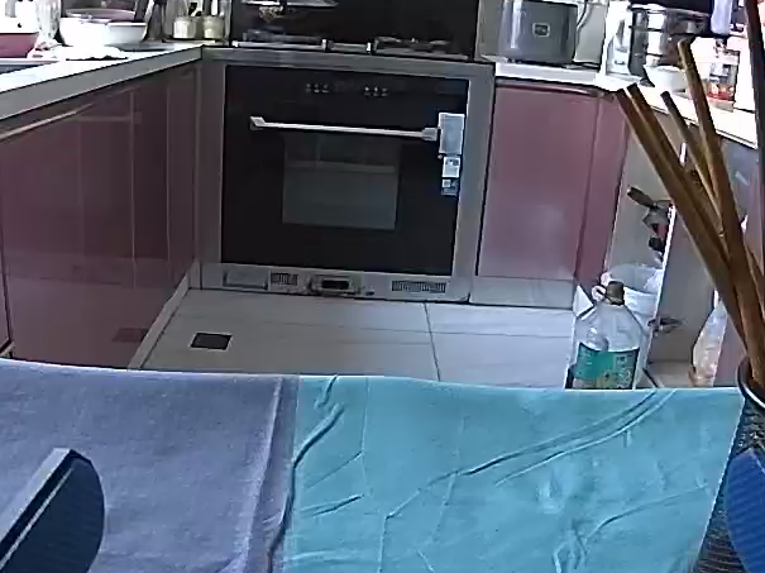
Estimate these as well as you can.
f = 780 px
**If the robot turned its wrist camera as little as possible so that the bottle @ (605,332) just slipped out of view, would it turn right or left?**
left

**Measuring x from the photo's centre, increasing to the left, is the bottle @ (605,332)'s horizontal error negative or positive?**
negative

